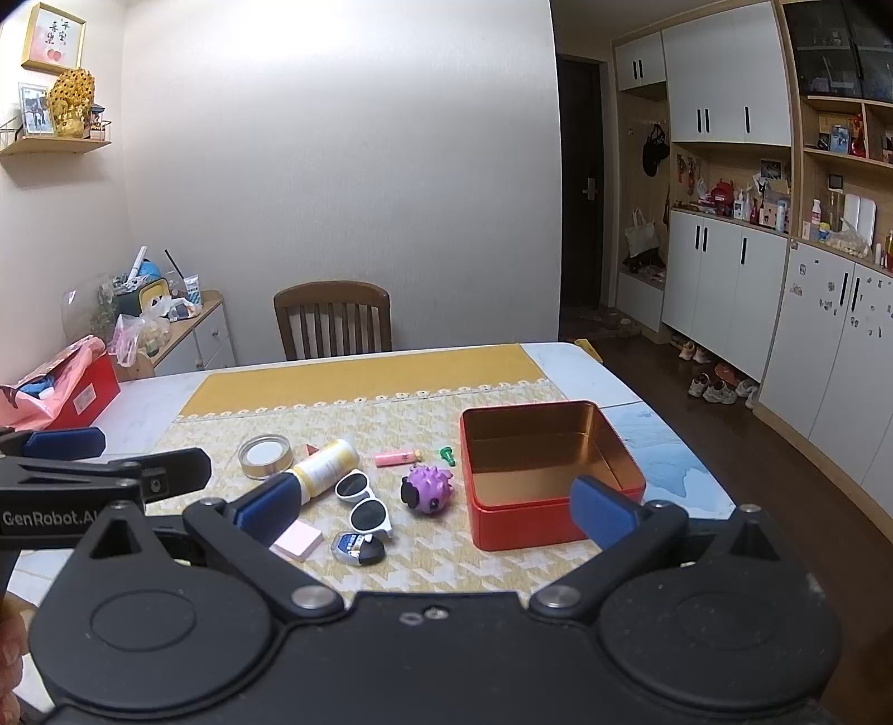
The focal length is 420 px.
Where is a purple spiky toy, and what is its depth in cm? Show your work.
Location: (426, 489)
Endpoints: (402, 485), (451, 493)
Span in pixels = √((451 − 402)² + (493 − 485)²) = 50 px
Physical span ≈ 5.5 cm
Depth = focal length × physical span ÷ span in pixels = 420 × 5.5 ÷ 50 = 46.2 cm
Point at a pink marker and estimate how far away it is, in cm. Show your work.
Location: (398, 457)
Endpoints: (374, 461), (421, 455)
Span in pixels = √((421 − 374)² + (461 − 455)²) = 47 px
Physical span ≈ 6.2 cm
Depth = focal length × physical span ÷ span in pixels = 420 × 6.2 ÷ 47 = 55.4 cm
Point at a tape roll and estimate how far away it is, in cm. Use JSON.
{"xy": [265, 457], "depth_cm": 52.2}
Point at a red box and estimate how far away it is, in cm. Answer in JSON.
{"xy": [522, 454], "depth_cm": 53.6}
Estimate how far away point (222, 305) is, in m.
1.355
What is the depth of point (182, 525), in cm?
7.3
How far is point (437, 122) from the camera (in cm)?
123.0
